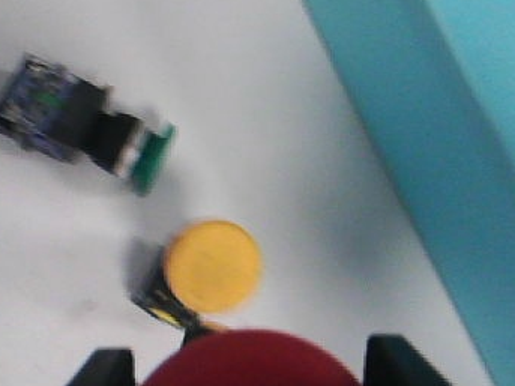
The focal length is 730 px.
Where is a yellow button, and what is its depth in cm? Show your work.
Position in the image: (213, 259)
Edge pixels: (164, 266), (260, 266)
Size in pixels = 260 - 164 = 96 px
Real size ≈ 3.8 cm
Depth = focal length × real size / size in pixels = 730 × 3.8 / 96 = 28.9 cm
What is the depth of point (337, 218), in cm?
39.8
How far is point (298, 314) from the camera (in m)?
0.378
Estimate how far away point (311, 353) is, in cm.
9.5
